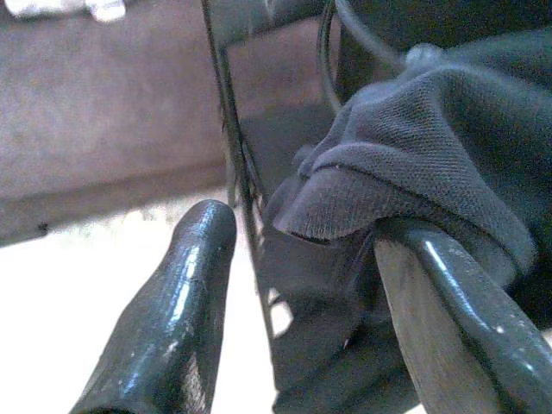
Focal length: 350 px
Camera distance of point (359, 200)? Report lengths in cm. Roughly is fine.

10 centimetres from the camera.

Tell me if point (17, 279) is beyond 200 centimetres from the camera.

no

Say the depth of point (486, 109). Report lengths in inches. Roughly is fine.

About 4 inches from the camera.

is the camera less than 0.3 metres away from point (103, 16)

no

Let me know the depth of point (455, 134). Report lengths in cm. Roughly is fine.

About 10 centimetres from the camera.

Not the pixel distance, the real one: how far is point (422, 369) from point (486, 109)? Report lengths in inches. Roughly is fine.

Around 3 inches.

